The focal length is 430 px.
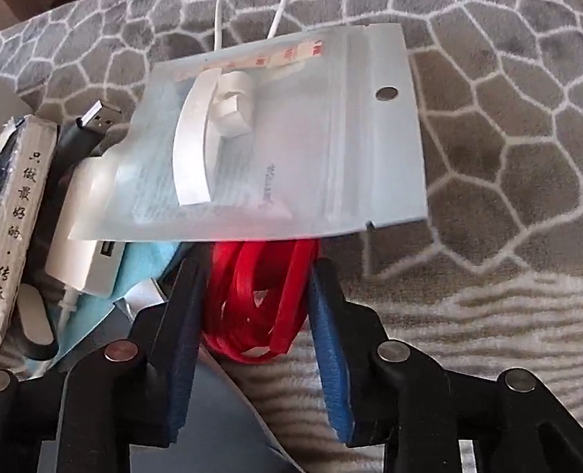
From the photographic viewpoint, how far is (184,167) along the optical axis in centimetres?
12.7

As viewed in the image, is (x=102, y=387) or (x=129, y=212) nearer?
(x=102, y=387)

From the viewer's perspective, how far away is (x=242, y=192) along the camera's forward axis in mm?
128

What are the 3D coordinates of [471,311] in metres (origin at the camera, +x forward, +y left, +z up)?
(0.136, -0.061, -0.027)

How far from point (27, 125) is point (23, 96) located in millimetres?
91

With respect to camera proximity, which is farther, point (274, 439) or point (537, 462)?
point (274, 439)

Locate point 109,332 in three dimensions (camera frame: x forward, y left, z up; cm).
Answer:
(14.4, 6.5, -3.7)

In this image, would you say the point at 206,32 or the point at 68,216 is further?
the point at 206,32

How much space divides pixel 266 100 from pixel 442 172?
0.233 ft

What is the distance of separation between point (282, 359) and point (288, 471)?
39 millimetres

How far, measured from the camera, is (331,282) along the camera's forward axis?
110mm

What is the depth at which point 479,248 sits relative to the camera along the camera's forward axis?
14.2 centimetres

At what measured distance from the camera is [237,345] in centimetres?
11.9

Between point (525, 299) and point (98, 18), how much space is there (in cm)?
27.3

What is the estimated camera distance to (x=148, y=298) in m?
0.14

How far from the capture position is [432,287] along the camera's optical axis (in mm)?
141

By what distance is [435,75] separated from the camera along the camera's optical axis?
167 millimetres
